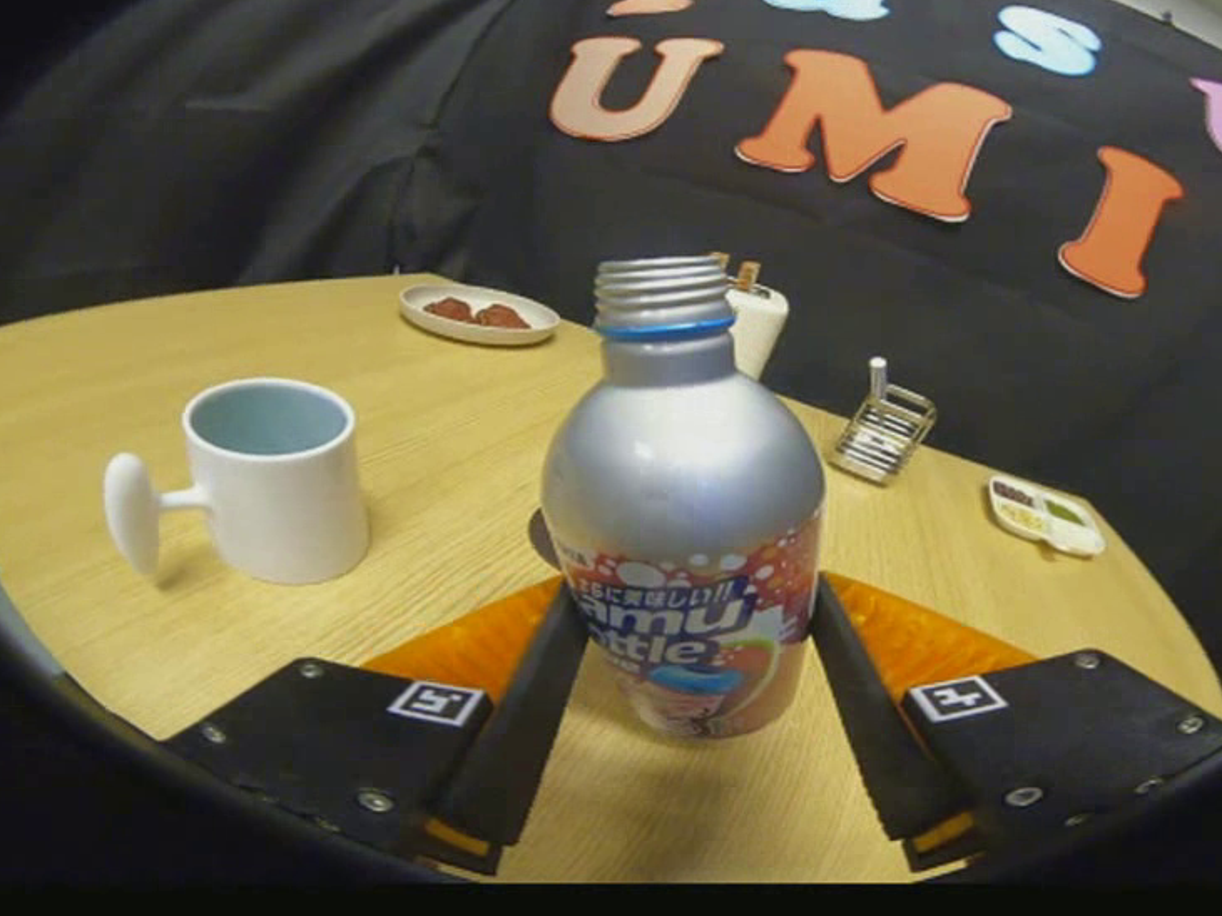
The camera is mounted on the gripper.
**To reach the cup, which way would the bottle need to slide across the image, right or left?**
left

**Would getting the cup to the bottle involve moving it closer to the camera or farther from the camera?**
closer

**If someone dragged the bottle to the plate at <470, 333>, would that drag bring the object closer to the camera or farther from it?**
farther

**Left or right: which way does the plate at <470, 333> travel to reach the bottle in this shot?**
right

**Is the bottle too wide for fingers limited to a 2.7 cm opening? (Y/N)**
Y

